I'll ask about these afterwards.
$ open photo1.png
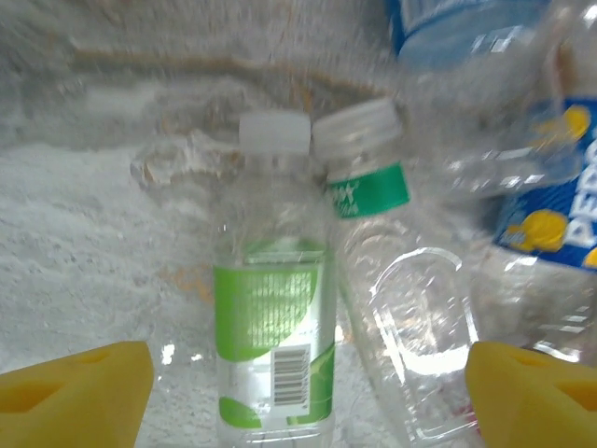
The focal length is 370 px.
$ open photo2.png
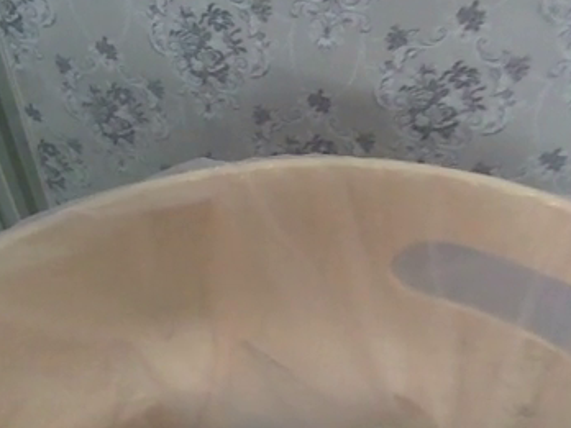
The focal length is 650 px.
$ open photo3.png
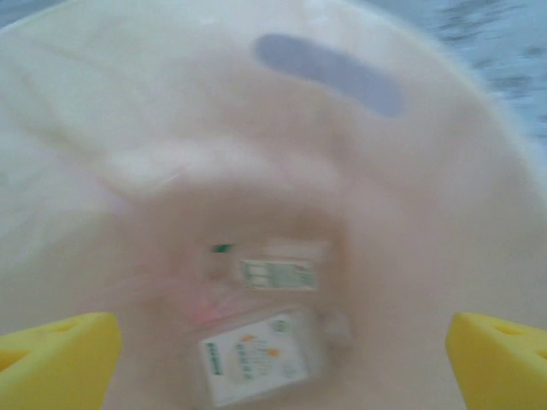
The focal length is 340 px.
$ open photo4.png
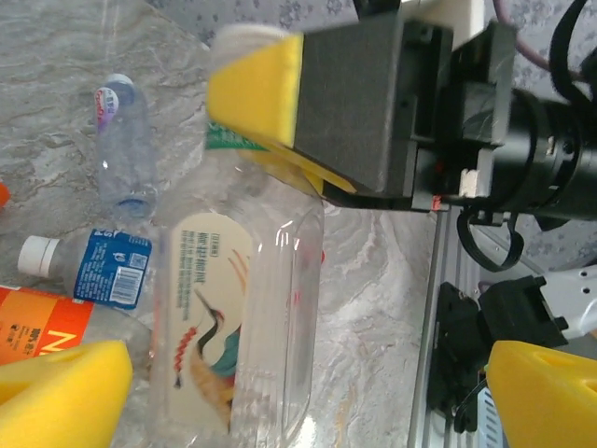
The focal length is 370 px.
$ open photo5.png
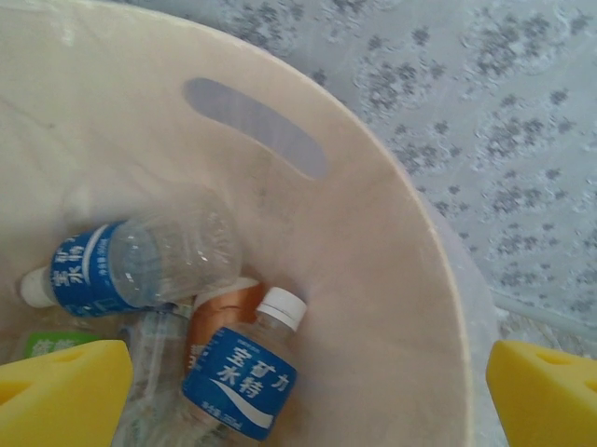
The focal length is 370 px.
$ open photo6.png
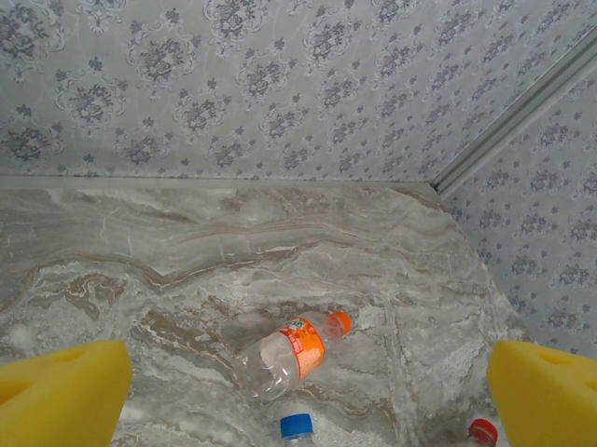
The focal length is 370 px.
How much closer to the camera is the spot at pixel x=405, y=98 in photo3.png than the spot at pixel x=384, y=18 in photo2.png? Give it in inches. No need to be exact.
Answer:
5 in.
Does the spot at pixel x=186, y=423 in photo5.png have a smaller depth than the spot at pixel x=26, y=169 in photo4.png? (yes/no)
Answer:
Yes.
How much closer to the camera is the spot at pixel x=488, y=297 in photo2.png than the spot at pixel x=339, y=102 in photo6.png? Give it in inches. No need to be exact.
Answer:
13 in.
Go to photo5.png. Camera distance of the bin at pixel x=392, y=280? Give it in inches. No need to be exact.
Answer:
7 in.
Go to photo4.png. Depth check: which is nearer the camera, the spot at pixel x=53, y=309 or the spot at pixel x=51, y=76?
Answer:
The spot at pixel x=53, y=309.
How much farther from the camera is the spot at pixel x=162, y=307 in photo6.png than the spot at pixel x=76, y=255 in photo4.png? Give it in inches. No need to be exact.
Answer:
4 in.
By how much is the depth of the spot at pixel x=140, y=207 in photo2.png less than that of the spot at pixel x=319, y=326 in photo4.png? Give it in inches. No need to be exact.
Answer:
10 in.
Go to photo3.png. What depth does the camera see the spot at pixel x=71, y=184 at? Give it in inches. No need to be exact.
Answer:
7 in.
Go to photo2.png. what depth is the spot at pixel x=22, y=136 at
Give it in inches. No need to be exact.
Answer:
16 in.
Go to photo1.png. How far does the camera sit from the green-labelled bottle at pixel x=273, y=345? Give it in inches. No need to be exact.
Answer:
6 in.
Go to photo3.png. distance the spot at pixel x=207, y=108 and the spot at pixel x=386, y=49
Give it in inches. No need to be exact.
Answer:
4 in.
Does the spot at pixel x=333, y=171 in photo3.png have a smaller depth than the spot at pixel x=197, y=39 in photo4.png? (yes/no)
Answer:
Yes.
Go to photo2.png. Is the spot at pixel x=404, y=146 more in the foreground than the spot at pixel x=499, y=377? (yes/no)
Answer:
No.
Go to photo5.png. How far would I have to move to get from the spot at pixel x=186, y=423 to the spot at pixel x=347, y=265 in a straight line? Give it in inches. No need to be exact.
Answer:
7 in.
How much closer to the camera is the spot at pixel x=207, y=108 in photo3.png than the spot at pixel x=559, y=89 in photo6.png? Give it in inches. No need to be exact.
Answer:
18 in.
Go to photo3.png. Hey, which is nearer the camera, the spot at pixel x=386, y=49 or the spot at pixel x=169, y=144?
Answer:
The spot at pixel x=386, y=49.
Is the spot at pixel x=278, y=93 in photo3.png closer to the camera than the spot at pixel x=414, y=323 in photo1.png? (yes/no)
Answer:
Yes.
